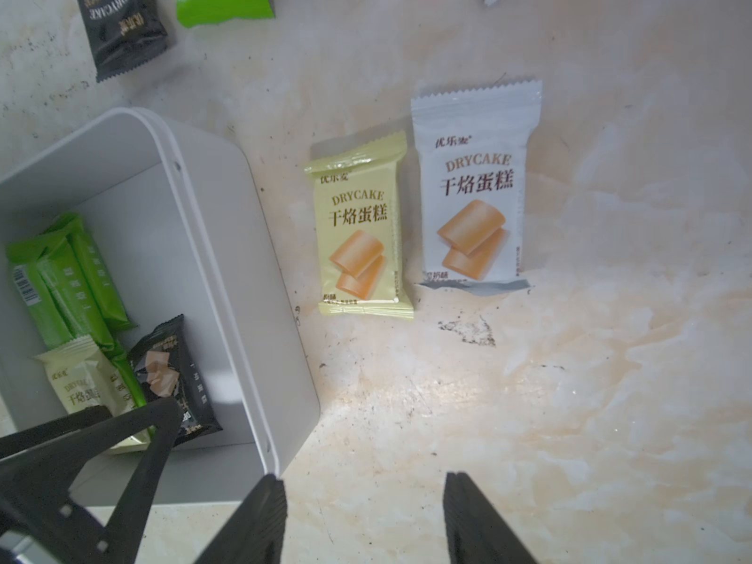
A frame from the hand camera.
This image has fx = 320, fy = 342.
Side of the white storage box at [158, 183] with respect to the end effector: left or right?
left
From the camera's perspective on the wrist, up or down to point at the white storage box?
up
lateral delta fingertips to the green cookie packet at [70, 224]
left by 200 mm
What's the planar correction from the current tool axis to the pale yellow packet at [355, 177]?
left by 7 mm, up by 66 mm
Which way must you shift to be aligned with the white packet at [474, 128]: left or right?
right
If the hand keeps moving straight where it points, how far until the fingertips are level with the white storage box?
146 mm
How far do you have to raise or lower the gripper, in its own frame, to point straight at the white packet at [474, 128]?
up by 87 mm
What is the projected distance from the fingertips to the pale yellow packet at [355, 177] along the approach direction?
101 mm
